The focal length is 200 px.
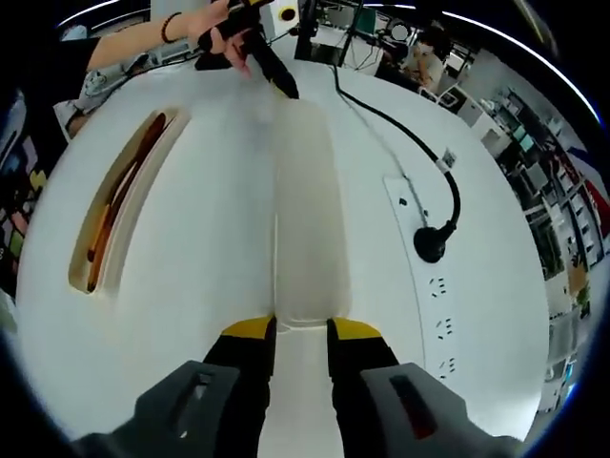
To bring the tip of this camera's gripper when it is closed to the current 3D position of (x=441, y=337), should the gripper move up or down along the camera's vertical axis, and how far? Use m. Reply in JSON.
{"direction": "down", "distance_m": 0.045}

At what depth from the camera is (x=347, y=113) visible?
10.67 inches

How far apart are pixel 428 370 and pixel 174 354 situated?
7.86 inches

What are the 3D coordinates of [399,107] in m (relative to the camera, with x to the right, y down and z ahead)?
(0.214, -0.267, 0.348)

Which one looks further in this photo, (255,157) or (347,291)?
(255,157)

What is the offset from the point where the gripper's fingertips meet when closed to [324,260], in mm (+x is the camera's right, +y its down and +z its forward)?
(4, -33, 10)

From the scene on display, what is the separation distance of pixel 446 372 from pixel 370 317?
0.363 ft

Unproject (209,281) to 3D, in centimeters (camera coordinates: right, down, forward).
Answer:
(-6.5, 3.8, 12.6)

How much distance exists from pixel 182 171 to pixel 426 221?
25.9cm

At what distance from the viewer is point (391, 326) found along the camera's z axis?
0.433 ft

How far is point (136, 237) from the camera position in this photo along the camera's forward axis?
0.416 ft

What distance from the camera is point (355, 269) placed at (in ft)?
0.493

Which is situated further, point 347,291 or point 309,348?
point 347,291

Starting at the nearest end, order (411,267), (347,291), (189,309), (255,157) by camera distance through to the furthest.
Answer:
(189,309) → (347,291) → (411,267) → (255,157)

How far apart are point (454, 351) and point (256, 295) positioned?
19.2cm

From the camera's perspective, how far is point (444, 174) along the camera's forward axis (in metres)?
0.142

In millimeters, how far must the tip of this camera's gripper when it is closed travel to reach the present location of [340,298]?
17

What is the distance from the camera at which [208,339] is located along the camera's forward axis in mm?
107

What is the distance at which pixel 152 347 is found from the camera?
9.2 centimetres

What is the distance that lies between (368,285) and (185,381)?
0.136 meters

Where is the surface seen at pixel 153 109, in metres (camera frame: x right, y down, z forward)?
(-0.240, -0.192, 0.213)

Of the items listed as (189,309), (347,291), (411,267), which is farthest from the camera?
(411,267)

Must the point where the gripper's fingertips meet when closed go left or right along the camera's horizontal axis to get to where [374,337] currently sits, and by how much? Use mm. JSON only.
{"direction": "right", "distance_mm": 22}

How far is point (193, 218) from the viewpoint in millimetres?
145

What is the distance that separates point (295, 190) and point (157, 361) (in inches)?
6.95

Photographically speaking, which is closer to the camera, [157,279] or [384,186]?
[157,279]

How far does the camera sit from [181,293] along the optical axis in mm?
117
